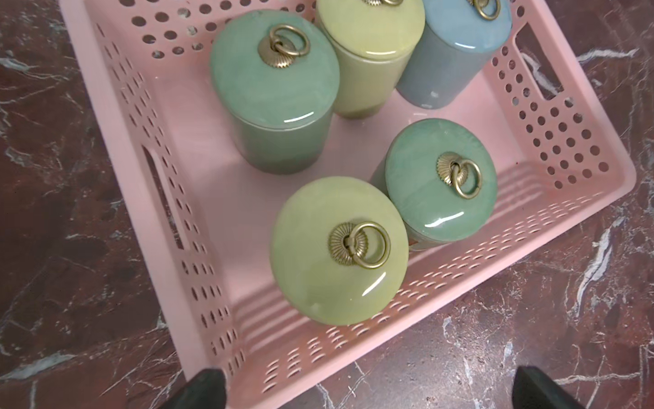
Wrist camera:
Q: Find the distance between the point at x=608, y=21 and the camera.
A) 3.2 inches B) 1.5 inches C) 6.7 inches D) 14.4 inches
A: D
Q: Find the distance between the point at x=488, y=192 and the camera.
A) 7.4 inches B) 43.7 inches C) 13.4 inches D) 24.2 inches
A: A
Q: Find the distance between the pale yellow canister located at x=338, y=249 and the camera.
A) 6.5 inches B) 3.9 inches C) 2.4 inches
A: A
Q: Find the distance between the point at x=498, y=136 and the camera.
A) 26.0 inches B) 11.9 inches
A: B
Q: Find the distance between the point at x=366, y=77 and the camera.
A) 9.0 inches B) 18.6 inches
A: A
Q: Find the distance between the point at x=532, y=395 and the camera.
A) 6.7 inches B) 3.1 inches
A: B
